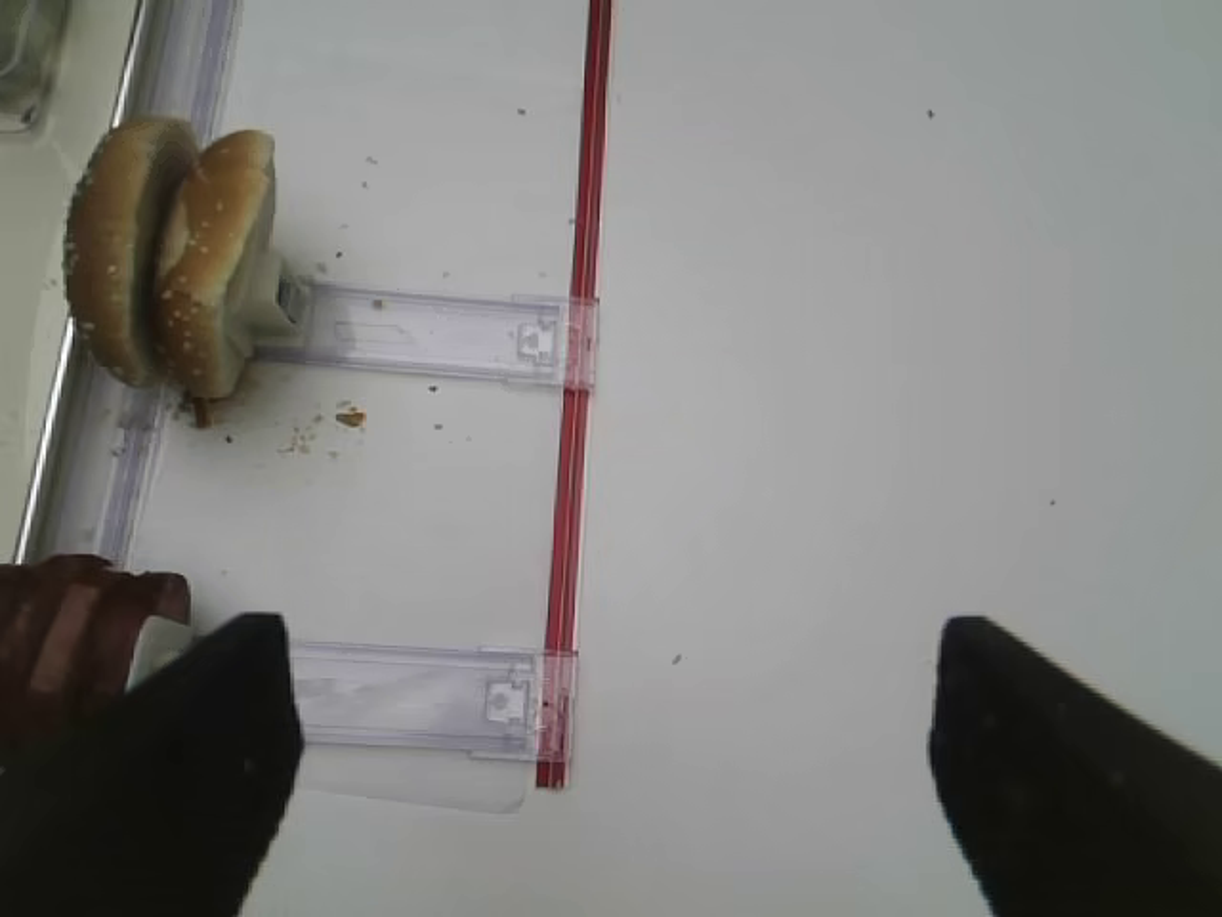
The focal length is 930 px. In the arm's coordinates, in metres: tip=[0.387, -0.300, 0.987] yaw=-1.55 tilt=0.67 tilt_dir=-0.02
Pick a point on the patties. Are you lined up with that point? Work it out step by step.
Patties: at (67, 612)
Going straight down, the gripper lands at: (587, 698)
Offset right in the picture ≈ -0.155 m
Offset up in the picture ≈ 0.024 m
Picture right, in the arm's axes = (cos(yaw), sin(yaw)) = (cos(-1.55), sin(-1.55)) = (0.021, -1.000)
Picture up, in the arm's axes = (-sin(yaw), cos(yaw)) = (1.000, 0.021)
Move = offset right * picture right + offset up * picture up = -0.155 * (0.021, -1.000) + 0.024 * (1.000, 0.021) = (0.021, 0.156) m
Target = tip + move = (0.387, -0.300) + (0.021, 0.156) = (0.408, -0.144) m
Length of the move = sqrt(0.021^2 + 0.156^2) = 0.157 m
Lined up (within 0.02 m)? 0.157 >= 0.02, so no
